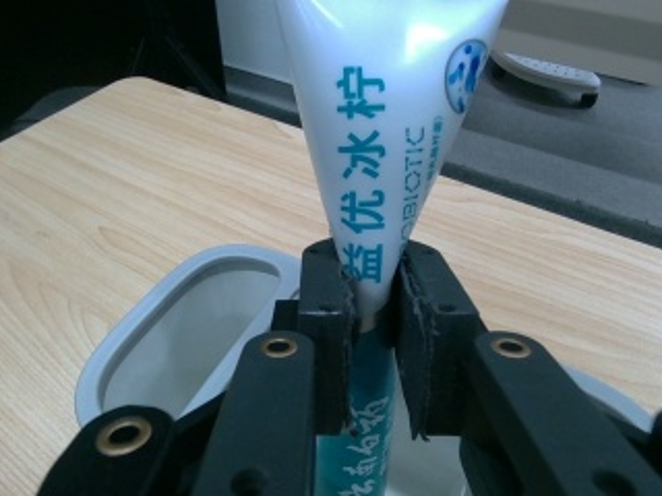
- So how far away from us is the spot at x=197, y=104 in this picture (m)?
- 0.437 meters.
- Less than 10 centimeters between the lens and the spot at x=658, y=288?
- No.
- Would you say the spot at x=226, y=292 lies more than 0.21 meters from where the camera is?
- No.
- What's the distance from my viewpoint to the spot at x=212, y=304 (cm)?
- 16.2 centimeters.
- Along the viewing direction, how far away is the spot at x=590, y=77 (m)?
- 1.517 meters.
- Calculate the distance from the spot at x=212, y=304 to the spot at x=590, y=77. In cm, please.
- 174.5 centimeters.
